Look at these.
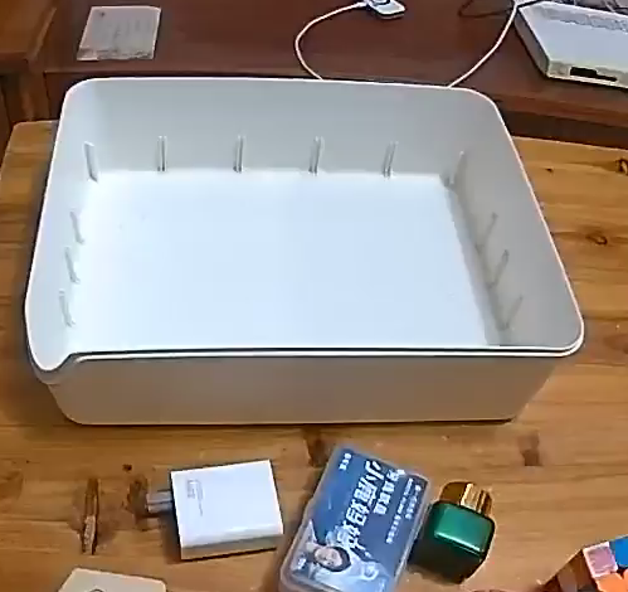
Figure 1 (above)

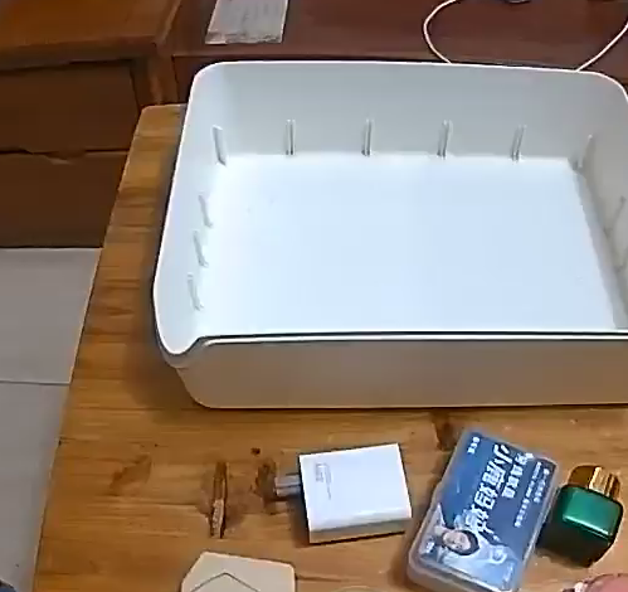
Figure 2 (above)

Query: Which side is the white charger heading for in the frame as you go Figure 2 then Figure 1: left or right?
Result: Left.
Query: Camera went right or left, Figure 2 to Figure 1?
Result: Right.
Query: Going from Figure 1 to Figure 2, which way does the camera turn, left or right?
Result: Left.
